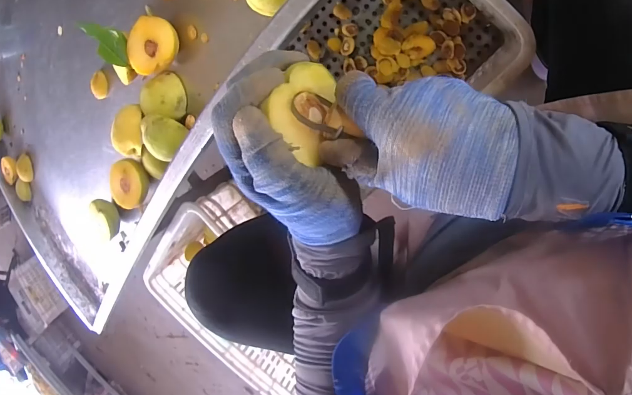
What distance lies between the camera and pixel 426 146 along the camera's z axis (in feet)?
0.642

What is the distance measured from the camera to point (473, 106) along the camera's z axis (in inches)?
8.18

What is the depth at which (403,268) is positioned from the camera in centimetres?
40.5

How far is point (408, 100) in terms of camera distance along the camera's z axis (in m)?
0.201

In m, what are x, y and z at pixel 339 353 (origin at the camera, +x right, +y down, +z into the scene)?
(0.013, 0.112, 0.260)

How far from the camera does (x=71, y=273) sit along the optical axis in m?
0.775

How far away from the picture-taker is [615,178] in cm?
17.6

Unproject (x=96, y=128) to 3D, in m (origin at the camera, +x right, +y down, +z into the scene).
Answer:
(-0.355, -0.097, 0.530)

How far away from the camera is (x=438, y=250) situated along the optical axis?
361mm

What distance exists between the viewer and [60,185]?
65.2 centimetres

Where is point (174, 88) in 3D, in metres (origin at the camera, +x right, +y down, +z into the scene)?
(-0.168, -0.120, 0.411)

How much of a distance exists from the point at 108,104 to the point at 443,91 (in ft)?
1.582

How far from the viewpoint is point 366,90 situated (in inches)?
8.24
